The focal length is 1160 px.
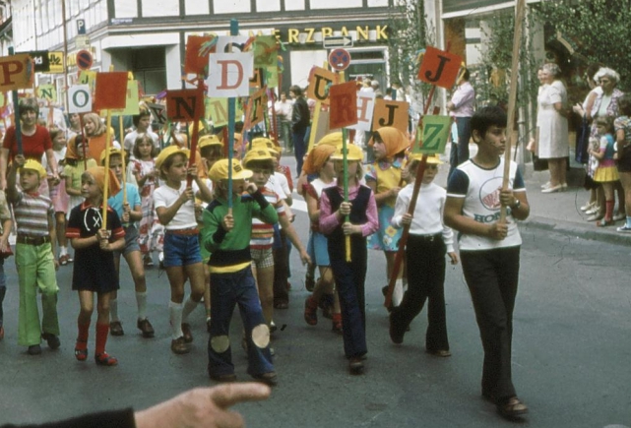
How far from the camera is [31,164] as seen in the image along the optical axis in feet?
29.6

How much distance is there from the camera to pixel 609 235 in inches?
487

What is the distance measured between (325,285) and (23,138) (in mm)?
4346

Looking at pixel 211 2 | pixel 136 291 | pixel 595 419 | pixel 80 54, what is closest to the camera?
pixel 595 419

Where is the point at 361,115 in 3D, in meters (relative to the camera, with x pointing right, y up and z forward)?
(0.42, 0.89, 10.42)

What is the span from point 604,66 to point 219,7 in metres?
21.1

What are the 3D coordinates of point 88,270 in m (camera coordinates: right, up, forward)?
(-1.61, -0.40, 8.25)

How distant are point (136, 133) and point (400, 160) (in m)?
7.04

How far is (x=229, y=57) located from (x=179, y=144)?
5.51m

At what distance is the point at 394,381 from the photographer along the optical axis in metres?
7.18

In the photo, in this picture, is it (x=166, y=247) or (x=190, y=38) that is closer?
(x=166, y=247)

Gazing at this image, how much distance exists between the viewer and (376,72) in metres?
35.0

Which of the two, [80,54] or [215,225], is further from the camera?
[80,54]

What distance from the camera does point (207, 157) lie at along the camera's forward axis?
9.10m

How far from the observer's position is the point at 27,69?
1023cm

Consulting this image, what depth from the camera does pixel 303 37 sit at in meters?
34.3

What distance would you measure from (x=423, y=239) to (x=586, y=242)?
512 centimetres

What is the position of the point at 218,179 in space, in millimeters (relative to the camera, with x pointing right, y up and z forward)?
(-657, 233, 7826)

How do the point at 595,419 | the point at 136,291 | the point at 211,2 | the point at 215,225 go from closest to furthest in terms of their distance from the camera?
1. the point at 595,419
2. the point at 215,225
3. the point at 136,291
4. the point at 211,2

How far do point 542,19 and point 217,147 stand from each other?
8471mm

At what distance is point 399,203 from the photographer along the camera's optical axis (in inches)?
336

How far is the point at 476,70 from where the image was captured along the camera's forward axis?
19620mm

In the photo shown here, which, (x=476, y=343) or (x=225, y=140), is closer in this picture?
(x=476, y=343)
